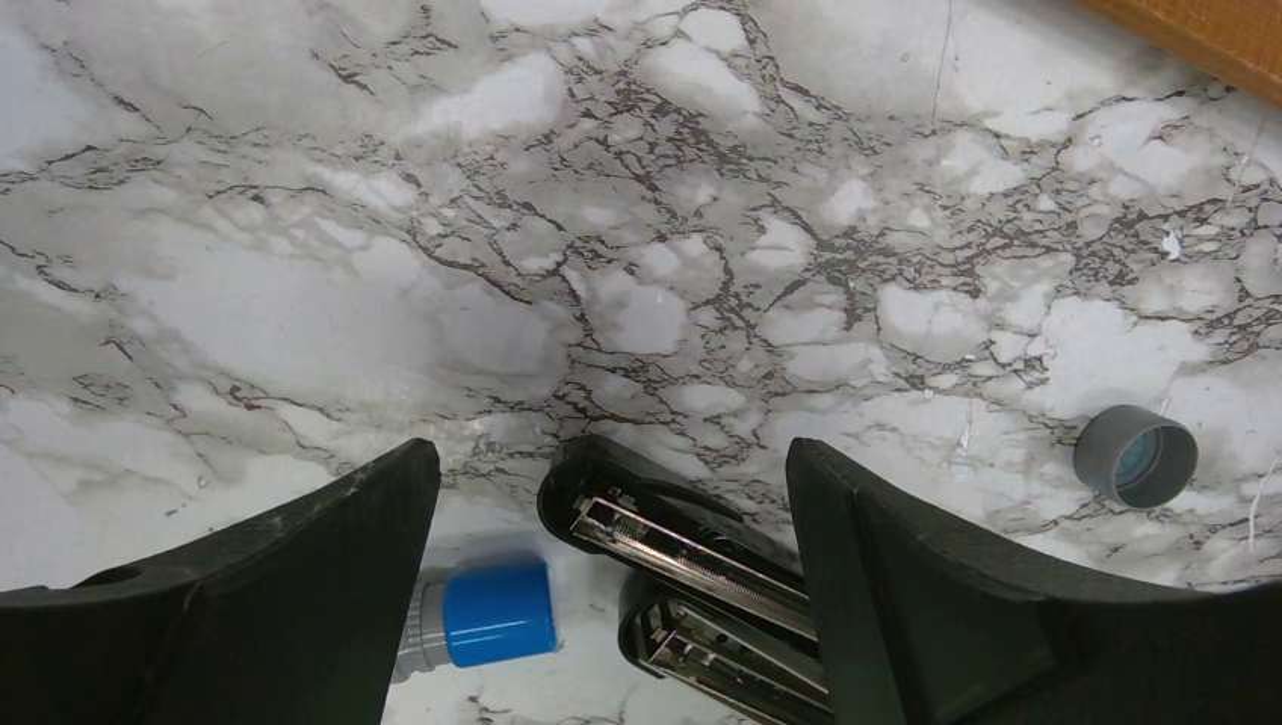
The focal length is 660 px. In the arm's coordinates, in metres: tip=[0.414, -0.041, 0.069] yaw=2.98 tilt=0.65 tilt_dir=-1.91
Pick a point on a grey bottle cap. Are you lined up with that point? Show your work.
Grey bottle cap: at (1137, 449)
Spot straight below the gripper: (598, 391)
Error right in the image ≈ 0.189 m
Error up in the image ≈ -0.028 m
Image right, in the arm's axes = (cos(yaw), sin(yaw)) = (cos(2.98), sin(2.98)) = (-0.987, 0.161)
Image up, in the arm's axes = (-sin(yaw), cos(yaw)) = (-0.161, -0.987)
Move = error right × image right + error up × image up = 0.189 × (-0.987, 0.161) + (-0.028) × (-0.161, -0.987) = (-0.182, 0.058) m
New position = tip + move = (0.414, -0.041) + (-0.182, 0.058) = (0.232, 0.017) m
Distance to move = √((-0.182)² + 0.058²) = 0.191 m
Lined up (within 0.02 m)? 0.191 ≥ 0.02, so no
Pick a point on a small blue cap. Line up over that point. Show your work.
Small blue cap: at (496, 604)
Spot straight below the gripper: (598, 391)
Error right in the image ≈ -0.032 m
Error up in the image ≈ -0.060 m
Image right, in the arm's axes = (cos(yaw), sin(yaw)) = (cos(2.98), sin(2.98)) = (-0.987, 0.161)
Image up, in the arm's axes = (-sin(yaw), cos(yaw)) = (-0.161, -0.987)
Move = error right × image right + error up × image up = -0.032 × (-0.987, 0.161) + (-0.060) × (-0.161, -0.987) = (0.041, 0.054) m
New position = tip + move = (0.414, -0.041) + (0.041, 0.054) = (0.455, 0.013) m
Distance to move = √(0.041² + 0.054²) = 0.068 m
Lined up before the move (within 0.02 m)? 0.068 ≥ 0.02, so no
